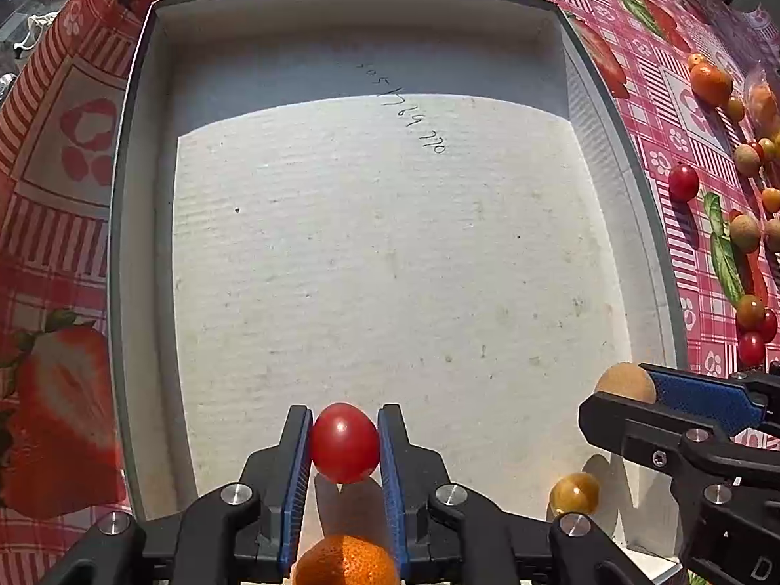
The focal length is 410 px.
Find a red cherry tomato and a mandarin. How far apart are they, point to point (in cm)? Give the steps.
Red cherry tomato: at (343, 442), depth ≈ 10.9 cm
Mandarin: at (345, 583), depth ≈ 10.6 cm
Difference across the image ≈ 4.8 cm
Depth difference = 10.9 - 10.6 = 0.3 cm
Distance = √(difference across the image² + depth difference²) = √(4.8² + 0.3²) = 4.8 cm
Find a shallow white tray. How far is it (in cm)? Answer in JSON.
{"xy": [395, 257], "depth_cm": 15.3}
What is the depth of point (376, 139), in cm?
16.1
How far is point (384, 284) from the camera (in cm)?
15.1
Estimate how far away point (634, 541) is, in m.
0.138
